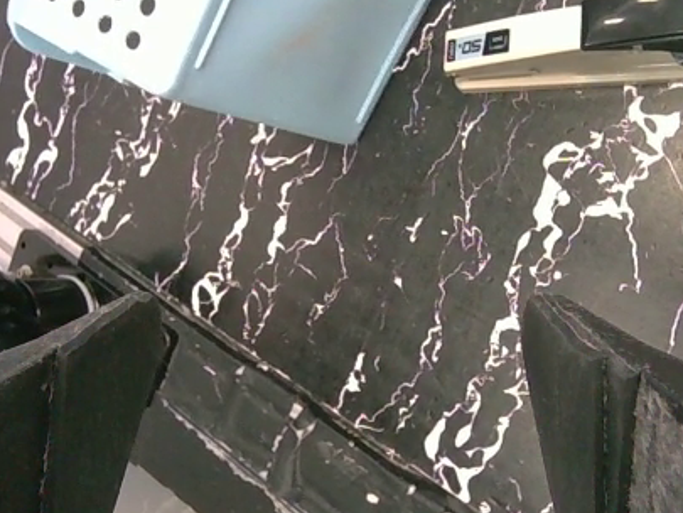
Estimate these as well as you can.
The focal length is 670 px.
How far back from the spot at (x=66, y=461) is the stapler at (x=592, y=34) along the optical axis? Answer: 20.2 centimeters.
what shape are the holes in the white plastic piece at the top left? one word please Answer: round
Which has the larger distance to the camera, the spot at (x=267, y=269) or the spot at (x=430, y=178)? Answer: The spot at (x=267, y=269).
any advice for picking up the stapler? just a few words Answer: grip it across its narrow sides
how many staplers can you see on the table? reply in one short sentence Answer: there is one stapler.
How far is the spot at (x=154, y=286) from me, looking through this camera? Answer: 52.1 centimeters.
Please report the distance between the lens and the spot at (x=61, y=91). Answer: 57.8 centimeters.
